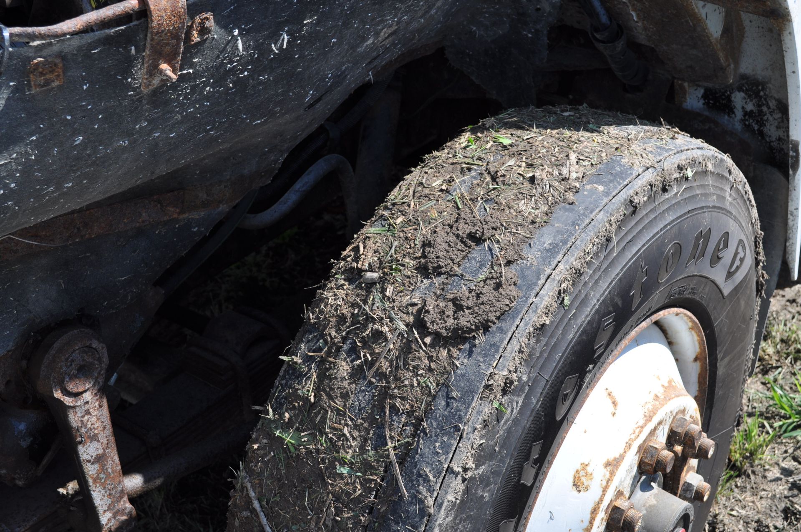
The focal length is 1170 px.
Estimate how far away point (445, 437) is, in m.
1.206
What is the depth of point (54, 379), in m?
1.259
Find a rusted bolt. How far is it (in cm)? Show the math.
Position in the image: (81, 370)
Edge pixels: (70, 392), (93, 348)
Apparent size = sqrt((93 - 70)^2 + (392 - 348)^2) = 50 px
Actual size ≈ 5.5 cm
Distance = focal length * actual size / apparent size = 1170 * 5.5 / 50 = 128.7 cm
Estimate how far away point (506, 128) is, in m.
1.413
